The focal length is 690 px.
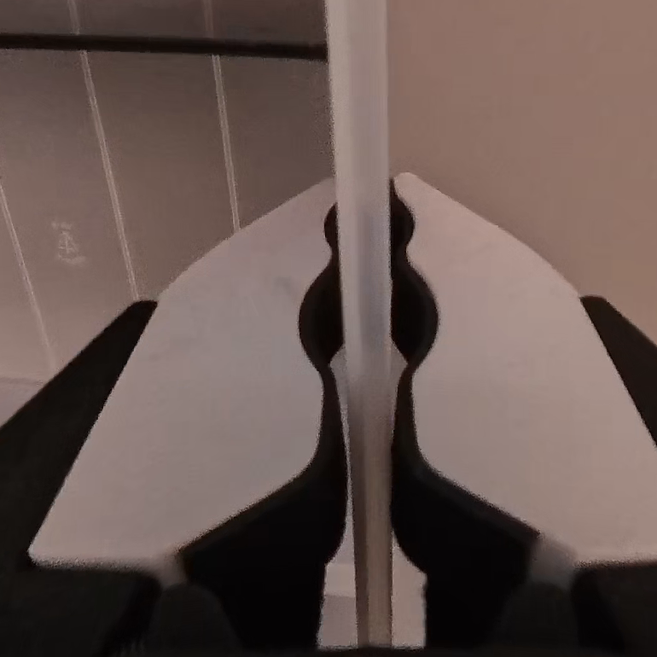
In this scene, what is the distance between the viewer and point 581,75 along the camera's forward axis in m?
0.148

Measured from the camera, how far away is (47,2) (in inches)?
6.23

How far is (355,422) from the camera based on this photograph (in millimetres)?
105

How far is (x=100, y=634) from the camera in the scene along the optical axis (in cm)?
6.4

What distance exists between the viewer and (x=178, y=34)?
15.0cm

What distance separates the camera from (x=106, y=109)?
0.178 meters

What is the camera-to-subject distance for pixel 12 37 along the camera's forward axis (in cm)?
16.3

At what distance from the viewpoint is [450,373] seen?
3.33 inches
